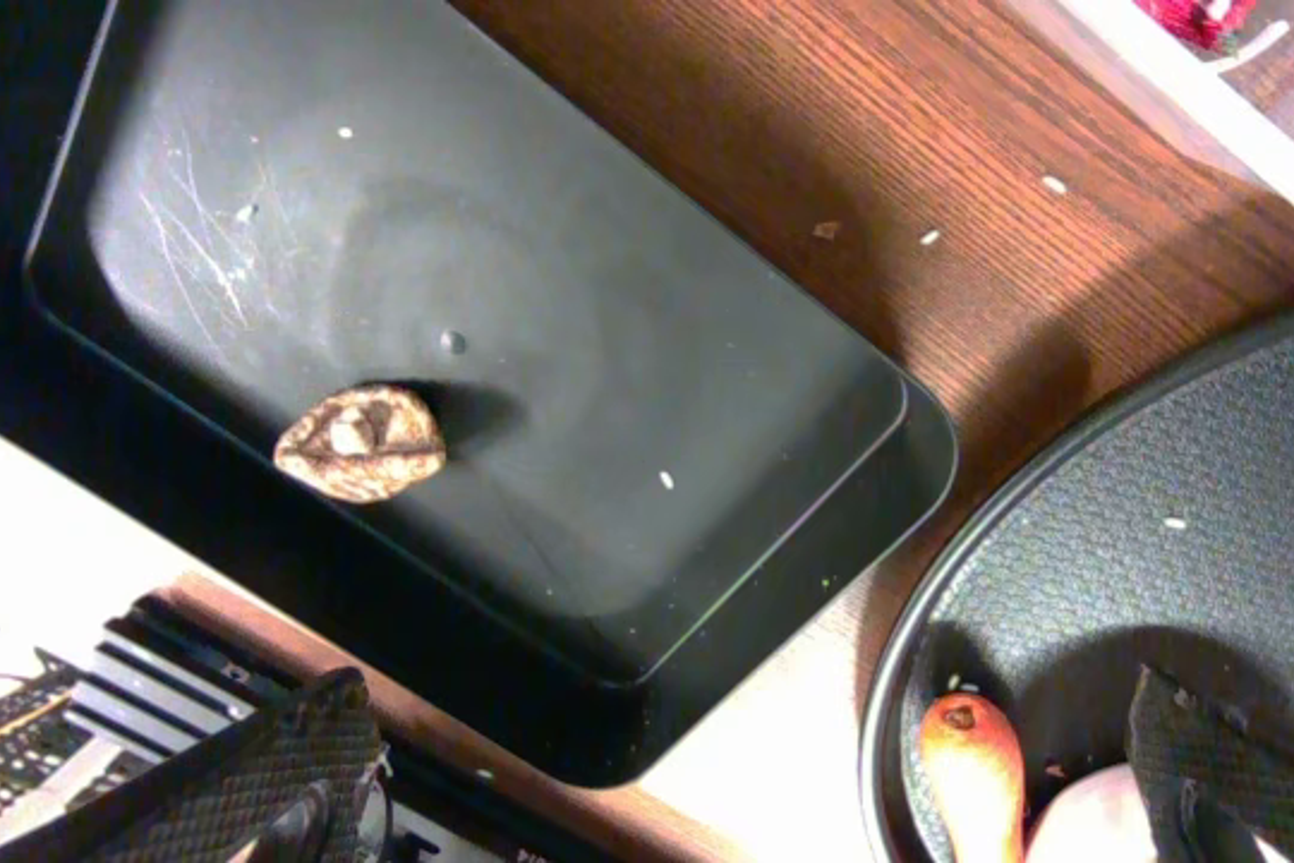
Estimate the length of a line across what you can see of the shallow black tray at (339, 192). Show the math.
Physical span ≈ 26.2 cm
Opposite edges: (72, 123), (826, 598)
Apparent span = sqrt((826 - 72)^2 + (598 - 123)^2) = 891 px
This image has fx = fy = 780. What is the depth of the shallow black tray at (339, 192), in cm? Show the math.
Distance = focal length * physical span / apparent span = 780 * 26.2 / 891 = 22.9 cm
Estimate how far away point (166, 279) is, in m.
0.24
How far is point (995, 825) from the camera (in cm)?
27.0
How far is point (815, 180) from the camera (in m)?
0.22
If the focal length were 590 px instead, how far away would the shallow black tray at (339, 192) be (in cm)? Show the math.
Distance = focal length * physical span / apparent span = 590 * 26.2 / 891 = 17.3 cm
